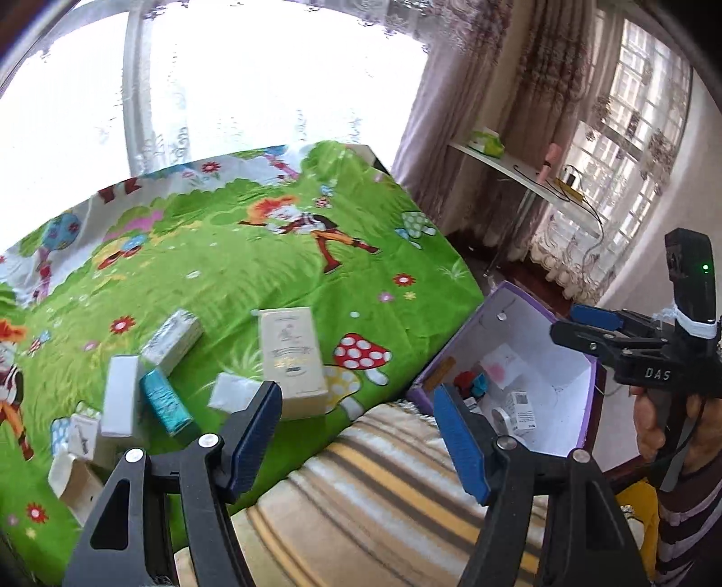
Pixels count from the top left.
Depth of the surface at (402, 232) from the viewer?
It's 0.466 m away.

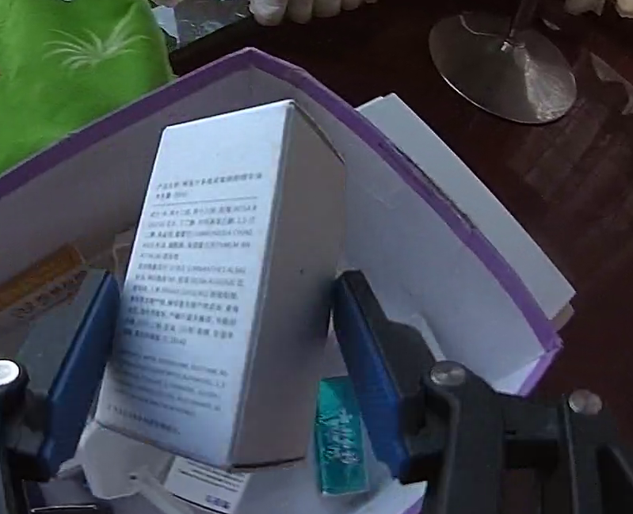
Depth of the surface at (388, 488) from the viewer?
It's 0.254 m away.

